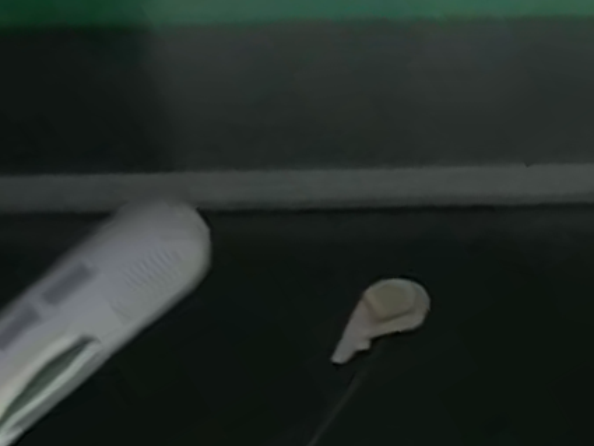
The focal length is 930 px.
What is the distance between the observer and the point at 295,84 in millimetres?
1172

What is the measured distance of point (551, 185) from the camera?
0.731 metres

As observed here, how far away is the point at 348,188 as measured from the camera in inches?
30.08

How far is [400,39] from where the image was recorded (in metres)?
1.116

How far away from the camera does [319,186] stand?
0.770m

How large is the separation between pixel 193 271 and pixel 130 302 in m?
0.031

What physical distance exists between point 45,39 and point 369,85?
1.222 feet

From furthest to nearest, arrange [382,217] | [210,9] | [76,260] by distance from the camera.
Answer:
[210,9] → [382,217] → [76,260]

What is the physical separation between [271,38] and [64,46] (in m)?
0.237

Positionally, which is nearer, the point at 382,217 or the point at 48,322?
the point at 48,322

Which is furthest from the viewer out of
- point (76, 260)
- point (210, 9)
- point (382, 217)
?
point (210, 9)

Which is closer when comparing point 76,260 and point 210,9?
point 76,260

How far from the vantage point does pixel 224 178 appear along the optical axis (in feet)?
2.629

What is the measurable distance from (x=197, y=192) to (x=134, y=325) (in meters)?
0.352

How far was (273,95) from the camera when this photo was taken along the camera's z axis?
3.887 feet

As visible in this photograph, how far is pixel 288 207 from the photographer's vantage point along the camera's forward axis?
0.769 meters

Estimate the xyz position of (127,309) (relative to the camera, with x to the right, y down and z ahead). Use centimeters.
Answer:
(-7.4, 4.0, 44.0)

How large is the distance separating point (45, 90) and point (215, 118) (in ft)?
0.647

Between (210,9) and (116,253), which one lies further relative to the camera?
(210,9)

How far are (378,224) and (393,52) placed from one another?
1.396ft

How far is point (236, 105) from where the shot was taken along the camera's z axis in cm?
120.4

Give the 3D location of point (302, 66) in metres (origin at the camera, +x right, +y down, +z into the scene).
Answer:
(0.013, -0.186, 1.160)

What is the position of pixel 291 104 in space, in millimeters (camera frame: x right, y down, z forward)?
(-1, -144, 1184)
